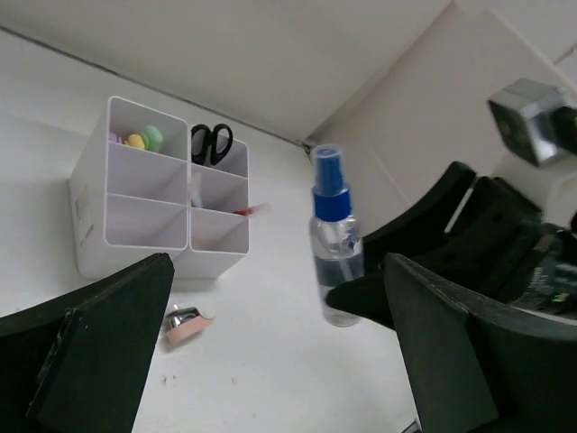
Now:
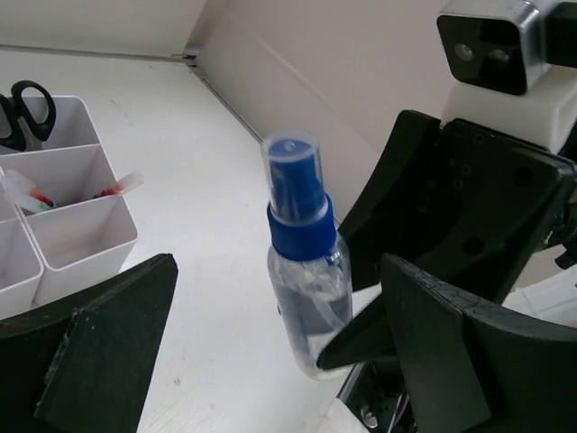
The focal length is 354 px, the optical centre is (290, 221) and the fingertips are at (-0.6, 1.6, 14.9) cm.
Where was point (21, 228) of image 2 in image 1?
[185, 213]
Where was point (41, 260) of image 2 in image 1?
[188, 239]
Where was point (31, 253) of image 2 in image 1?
[184, 232]
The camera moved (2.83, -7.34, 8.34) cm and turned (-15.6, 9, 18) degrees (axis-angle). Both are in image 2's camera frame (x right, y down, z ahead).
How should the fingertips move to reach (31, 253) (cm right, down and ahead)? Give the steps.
Same point in image 1: (184, 232)
Lens distortion: small
With the camera's turn undone = (184, 232) rotated by (15.6, -9, -18) degrees = (112, 178)
Shift in x = 112 - 31 = 81 px
Pixels from centre = 112 - 290 = -178 px
Depth = (focal length * move right - pixels from centre * move ahead) / shift = (354 * 2.83 - (-178) * 8.34) / 81 = (1001.82 - (-1484.52)) / 81 = 2486.34 / 81 = 30.7 cm
Right of the camera ≈ -22.9 cm
Down from the camera ≈ 2.8 cm
Offset = (right, down, depth) - fingertips = (-22.9, 2.8, 30.7) - (-0.6, 1.6, 14.9) = (-22.3, 1.2, 15.8) cm
Between the fingers? no
